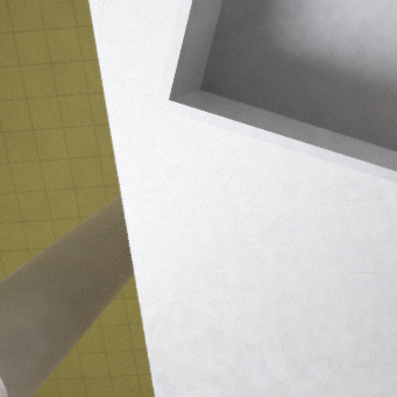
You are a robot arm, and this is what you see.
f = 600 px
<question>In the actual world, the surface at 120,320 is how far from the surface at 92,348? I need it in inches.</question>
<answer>3.1 inches</answer>
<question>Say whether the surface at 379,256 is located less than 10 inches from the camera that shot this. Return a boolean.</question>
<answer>false</answer>
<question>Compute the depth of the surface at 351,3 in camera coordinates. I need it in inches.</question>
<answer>14.0 inches</answer>
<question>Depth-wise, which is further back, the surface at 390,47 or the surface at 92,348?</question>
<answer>the surface at 92,348</answer>
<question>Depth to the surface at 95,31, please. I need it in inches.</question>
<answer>15.5 inches</answer>
